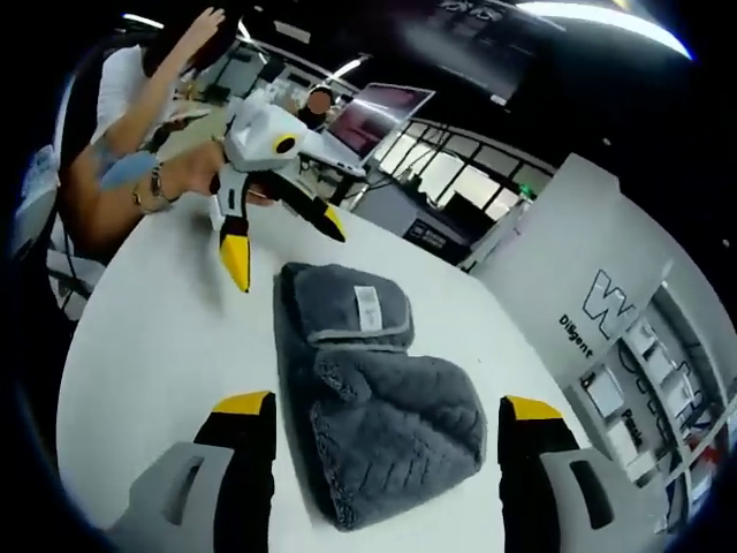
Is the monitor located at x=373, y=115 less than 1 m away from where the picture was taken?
yes
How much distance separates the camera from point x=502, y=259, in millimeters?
2526 mm
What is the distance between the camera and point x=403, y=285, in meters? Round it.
0.50 m
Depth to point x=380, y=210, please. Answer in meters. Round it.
2.52 m
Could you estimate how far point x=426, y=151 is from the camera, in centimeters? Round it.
458 cm
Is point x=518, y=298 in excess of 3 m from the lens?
no
